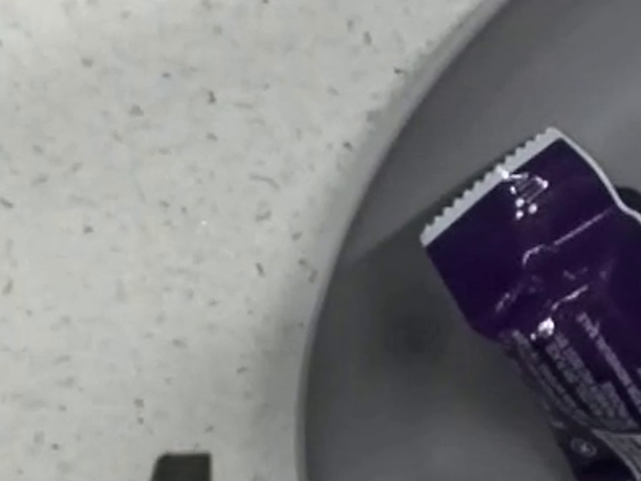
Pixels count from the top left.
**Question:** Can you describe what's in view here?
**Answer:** A shiny purple wrapped package lies on a smooth grey surface with a curved rim, at the right of the view. To the left is a pale, speckled surface, and a small dark object pokes in at the bottom edge.

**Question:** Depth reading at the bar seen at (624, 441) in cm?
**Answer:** approx. 23.8 cm

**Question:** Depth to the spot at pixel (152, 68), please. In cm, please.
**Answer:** approx. 24.6 cm

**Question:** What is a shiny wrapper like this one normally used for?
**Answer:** Packaging a snack

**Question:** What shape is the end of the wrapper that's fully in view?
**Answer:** It has a straight edge with a zigzag, saw-toothed cut.

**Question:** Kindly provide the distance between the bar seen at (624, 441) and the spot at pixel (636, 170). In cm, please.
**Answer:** approx. 5.6 cm

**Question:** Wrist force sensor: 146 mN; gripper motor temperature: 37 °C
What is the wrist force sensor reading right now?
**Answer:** The wrist force sensor reads 146 mN.

